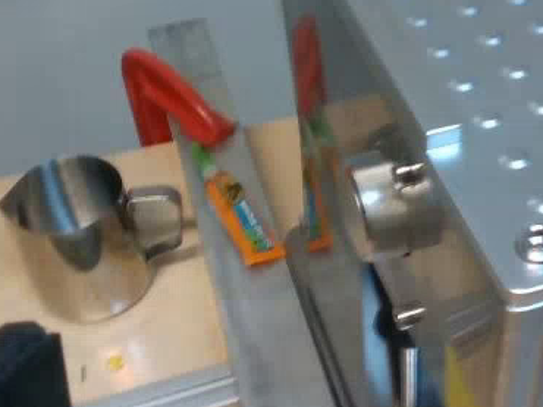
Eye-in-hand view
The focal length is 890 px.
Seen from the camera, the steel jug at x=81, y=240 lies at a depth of 573 mm.
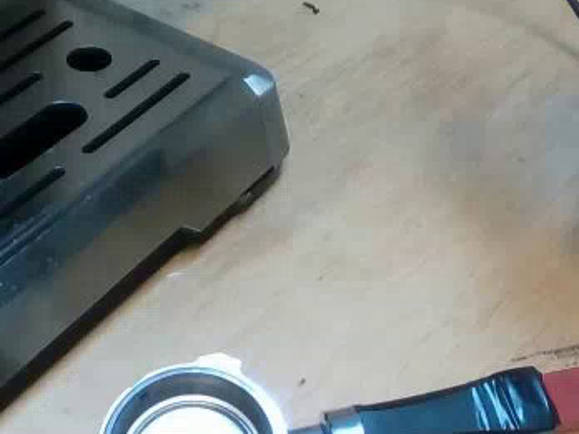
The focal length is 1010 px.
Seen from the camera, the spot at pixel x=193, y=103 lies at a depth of 416 mm.
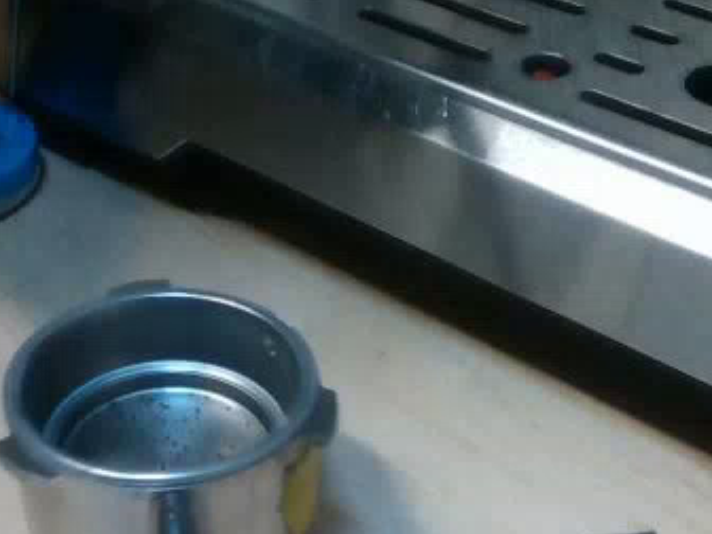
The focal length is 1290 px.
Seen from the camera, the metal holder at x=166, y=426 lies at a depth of 263 mm.
